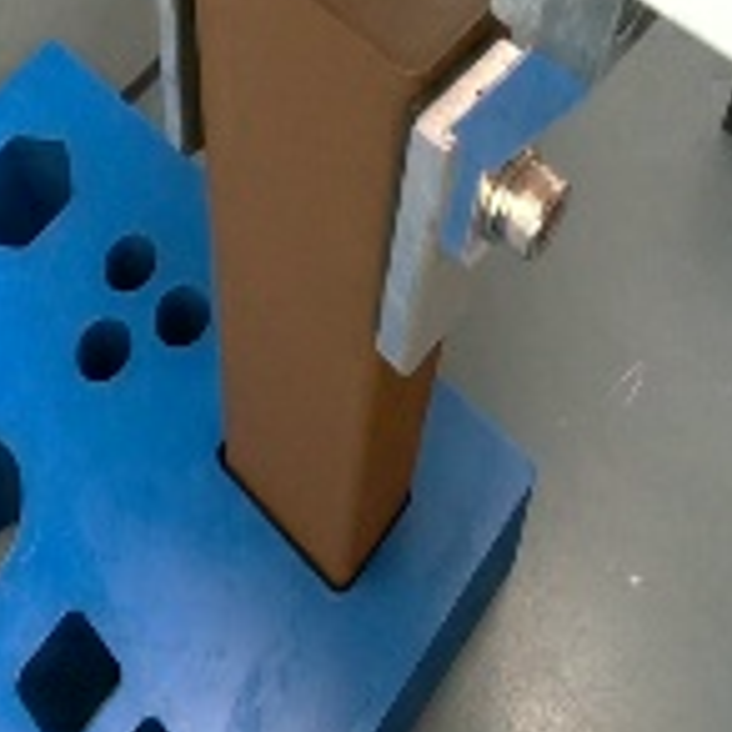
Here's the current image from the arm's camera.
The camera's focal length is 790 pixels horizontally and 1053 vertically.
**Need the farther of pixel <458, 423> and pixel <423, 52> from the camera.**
Pixel <458, 423>

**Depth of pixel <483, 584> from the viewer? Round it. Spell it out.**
Twenty-three centimetres

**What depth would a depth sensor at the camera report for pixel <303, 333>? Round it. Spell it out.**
Sixteen centimetres

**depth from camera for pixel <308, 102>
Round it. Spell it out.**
Thirteen centimetres

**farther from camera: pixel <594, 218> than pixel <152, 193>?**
Yes

